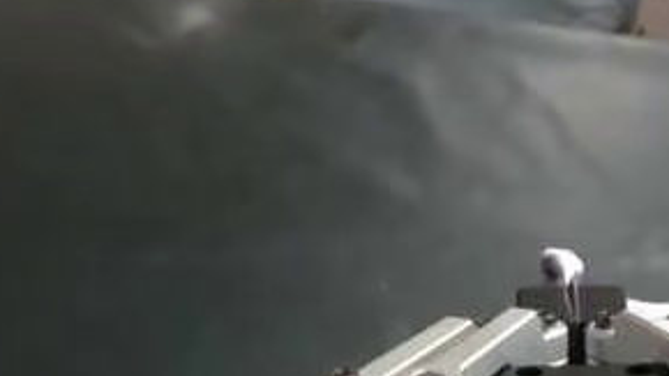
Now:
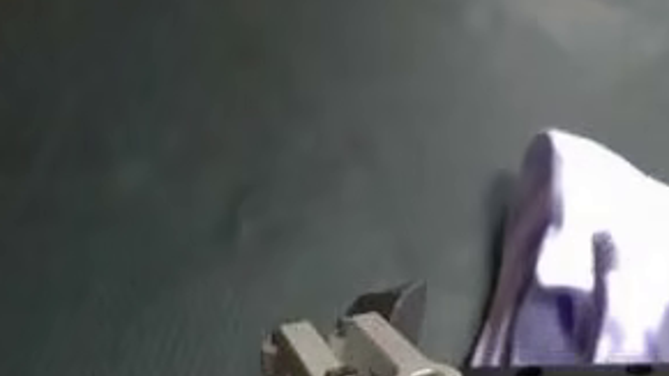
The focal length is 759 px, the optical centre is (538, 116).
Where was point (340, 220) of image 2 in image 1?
out of view
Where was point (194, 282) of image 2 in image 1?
out of view
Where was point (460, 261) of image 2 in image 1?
out of view
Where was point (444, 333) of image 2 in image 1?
out of view
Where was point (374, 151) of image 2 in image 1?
out of view
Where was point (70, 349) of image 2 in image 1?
out of view
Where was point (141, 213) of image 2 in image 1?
out of view
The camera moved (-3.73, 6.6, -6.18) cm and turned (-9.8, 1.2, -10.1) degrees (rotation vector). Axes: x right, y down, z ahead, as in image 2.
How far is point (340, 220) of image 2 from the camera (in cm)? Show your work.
Match in image 1: out of view, so can't triangulate
Depth by eye ≈ 25.1 cm
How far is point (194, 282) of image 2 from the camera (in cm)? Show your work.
Match in image 1: out of view, so can't triangulate
Depth by eye ≈ 22.2 cm
